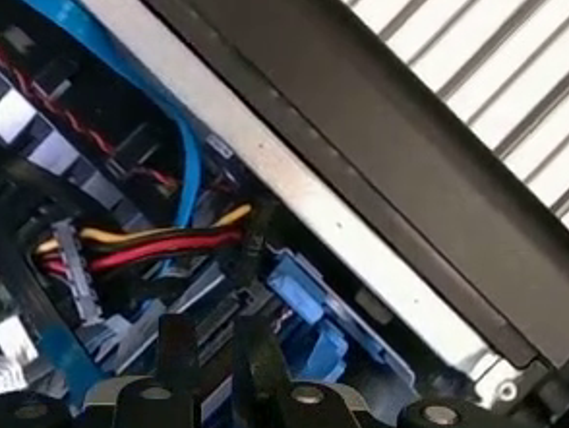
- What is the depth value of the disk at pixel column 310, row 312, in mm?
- About 212 mm.
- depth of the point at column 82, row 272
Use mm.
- Maybe 167 mm.
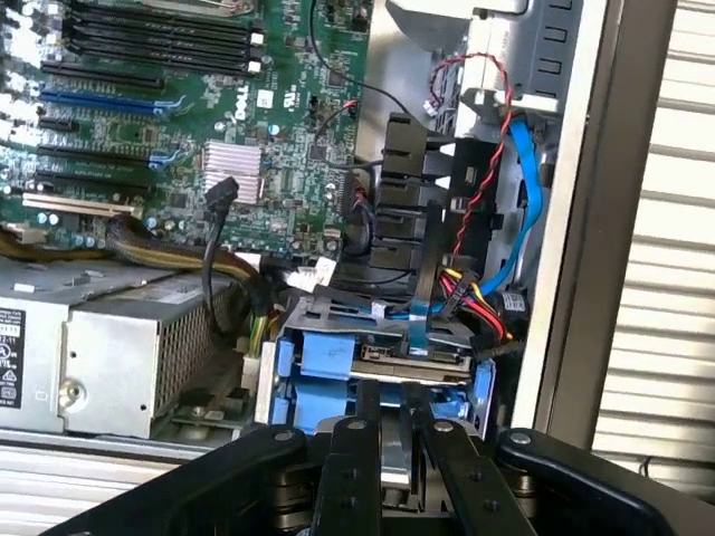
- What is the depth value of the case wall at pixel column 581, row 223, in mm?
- About 213 mm.
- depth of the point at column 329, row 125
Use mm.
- Maybe 353 mm.
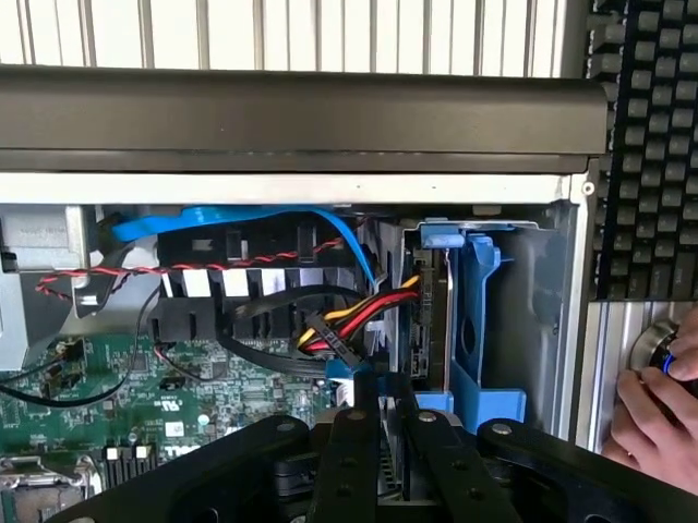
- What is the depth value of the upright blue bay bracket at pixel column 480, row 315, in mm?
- About 214 mm.
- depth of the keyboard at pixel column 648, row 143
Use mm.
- Maybe 309 mm.
